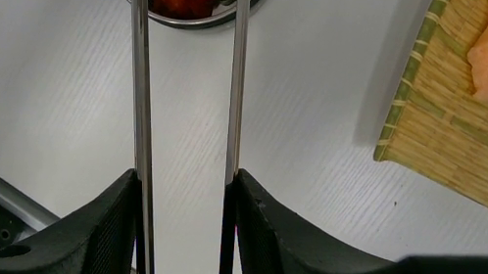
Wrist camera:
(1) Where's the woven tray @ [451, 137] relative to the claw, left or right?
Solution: right
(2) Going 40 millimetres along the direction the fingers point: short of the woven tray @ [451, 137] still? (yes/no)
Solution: yes
